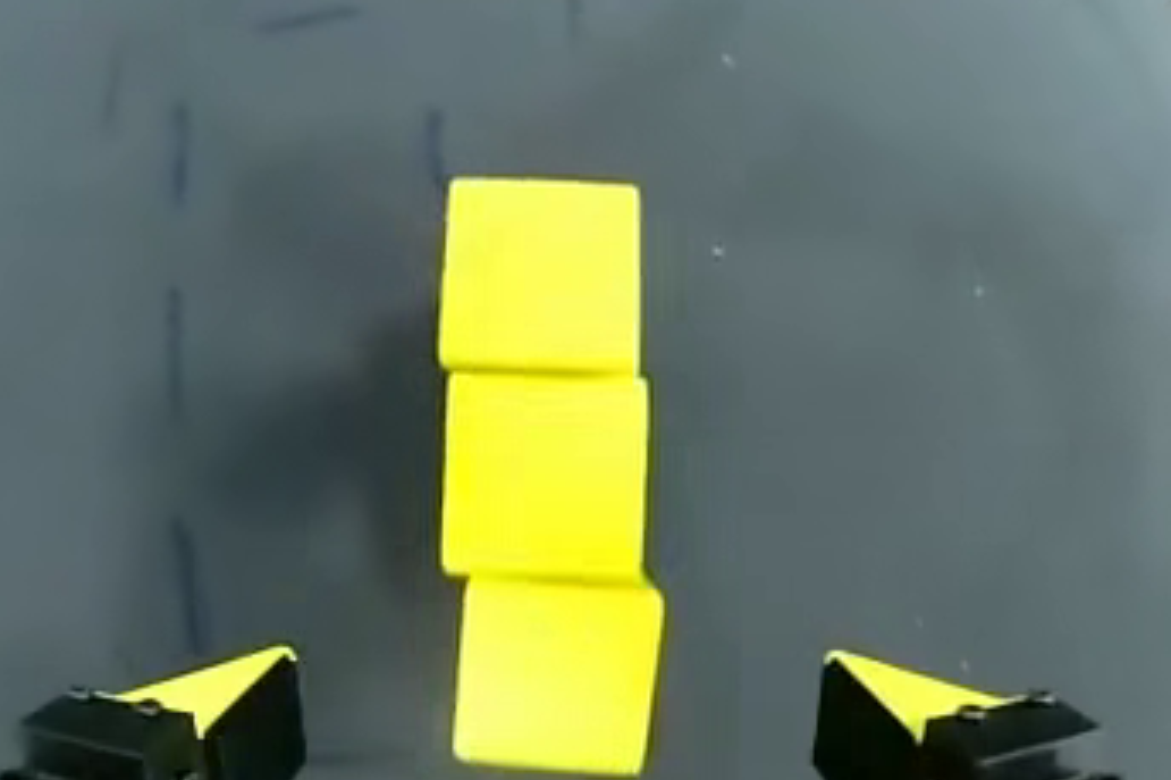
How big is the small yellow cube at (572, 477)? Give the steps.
Actual span: about 3.1 cm
Edge pixels: (443, 473), (644, 480)
Apparent span = sqrt((644 - 443)^2 + (480 - 473)^2) = 201 px
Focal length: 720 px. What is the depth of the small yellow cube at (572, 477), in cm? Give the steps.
Depth = focal length * actual span / apparent span = 720 * 3.1 / 201 = 11.1 cm
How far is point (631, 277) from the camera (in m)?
0.110
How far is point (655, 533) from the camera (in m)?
0.195
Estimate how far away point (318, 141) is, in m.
0.201
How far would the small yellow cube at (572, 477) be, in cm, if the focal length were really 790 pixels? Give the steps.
Depth = focal length * actual span / apparent span = 790 * 3.1 / 201 = 12.2 cm
